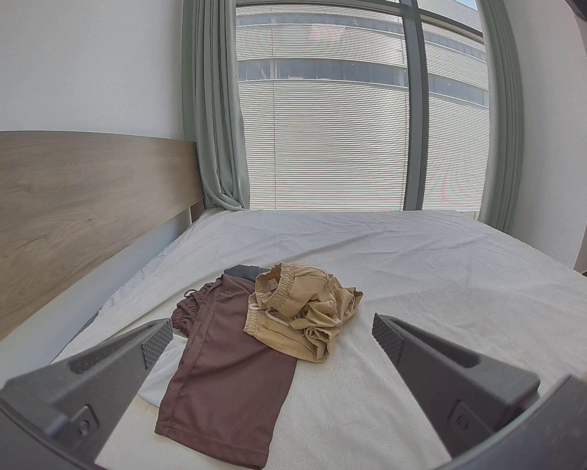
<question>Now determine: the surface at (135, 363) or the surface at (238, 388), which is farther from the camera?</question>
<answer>surface at (238, 388)</answer>
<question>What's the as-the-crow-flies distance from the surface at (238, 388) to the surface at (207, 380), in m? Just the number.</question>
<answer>0.056</answer>
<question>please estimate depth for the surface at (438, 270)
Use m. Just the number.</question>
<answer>0.730</answer>
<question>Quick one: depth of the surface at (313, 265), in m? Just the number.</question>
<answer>0.768</answer>
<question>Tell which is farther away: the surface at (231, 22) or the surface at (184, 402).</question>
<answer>surface at (231, 22)</answer>
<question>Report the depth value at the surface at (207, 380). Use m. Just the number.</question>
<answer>0.320</answer>
